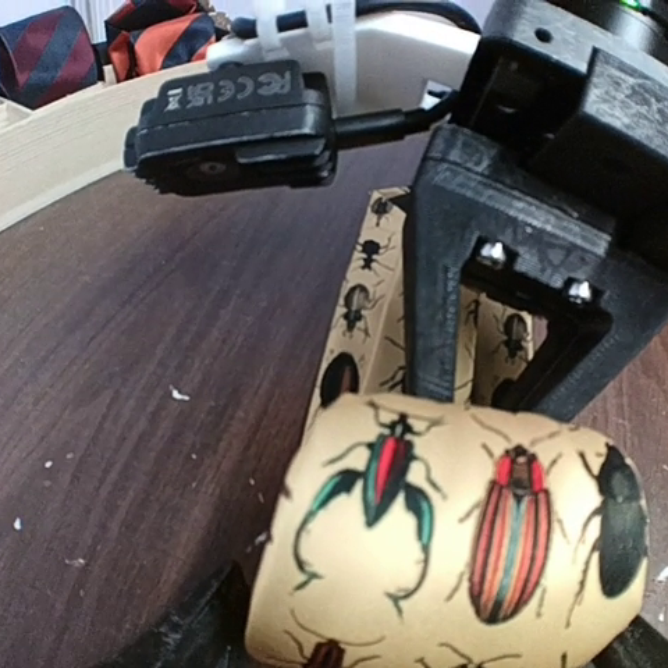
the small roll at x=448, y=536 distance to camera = 0.06 m
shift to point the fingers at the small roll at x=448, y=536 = right 0.01 m; up 0.04 m
